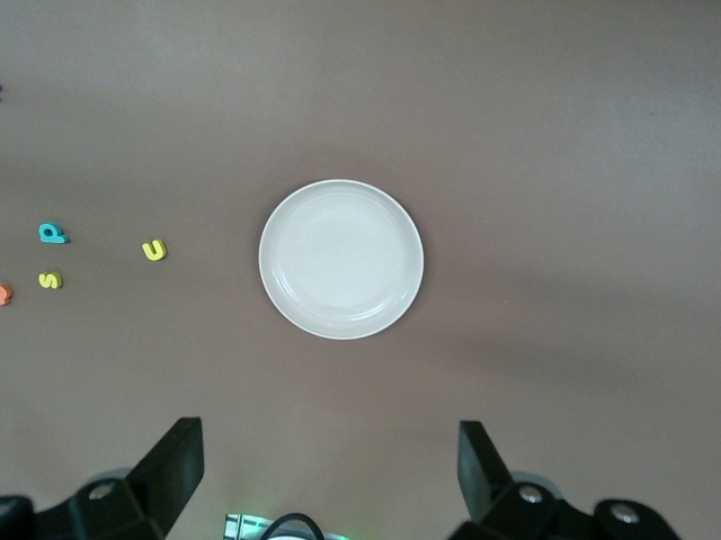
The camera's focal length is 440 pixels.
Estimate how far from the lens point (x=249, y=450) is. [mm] 640
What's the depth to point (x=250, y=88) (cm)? 49.9
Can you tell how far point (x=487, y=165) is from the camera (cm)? 50.8
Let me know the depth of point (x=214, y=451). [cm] 64.5
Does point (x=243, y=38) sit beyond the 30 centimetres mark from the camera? yes
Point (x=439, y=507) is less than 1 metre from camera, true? yes
